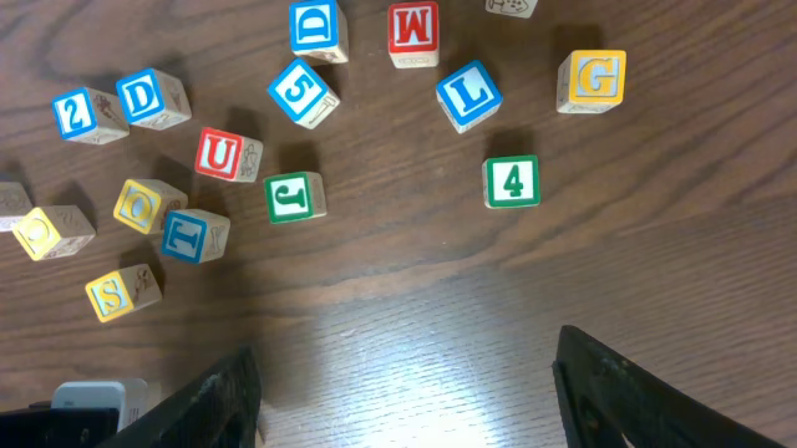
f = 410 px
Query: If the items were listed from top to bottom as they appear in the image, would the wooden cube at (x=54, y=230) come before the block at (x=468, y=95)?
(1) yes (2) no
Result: (2)
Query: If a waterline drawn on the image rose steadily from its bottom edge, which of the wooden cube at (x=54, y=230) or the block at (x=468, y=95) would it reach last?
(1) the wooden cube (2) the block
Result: (2)
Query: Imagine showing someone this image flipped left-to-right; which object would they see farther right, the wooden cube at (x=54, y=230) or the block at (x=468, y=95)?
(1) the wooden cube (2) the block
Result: (1)
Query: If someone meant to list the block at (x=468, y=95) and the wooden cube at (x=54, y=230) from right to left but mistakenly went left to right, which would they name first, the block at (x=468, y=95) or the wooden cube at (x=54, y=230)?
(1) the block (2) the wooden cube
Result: (2)
